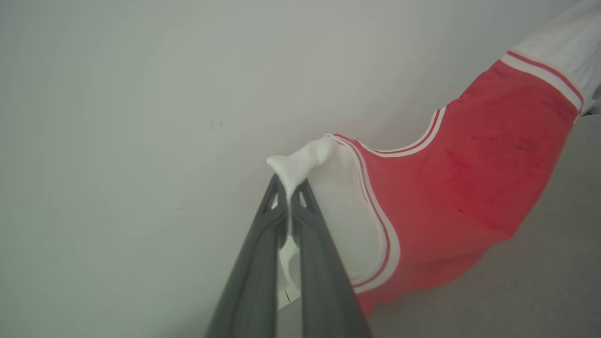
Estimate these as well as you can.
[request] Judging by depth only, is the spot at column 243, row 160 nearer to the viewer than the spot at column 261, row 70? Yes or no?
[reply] no
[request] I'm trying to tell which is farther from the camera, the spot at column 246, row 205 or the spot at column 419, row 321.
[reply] the spot at column 246, row 205
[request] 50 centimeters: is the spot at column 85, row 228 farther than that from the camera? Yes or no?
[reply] no
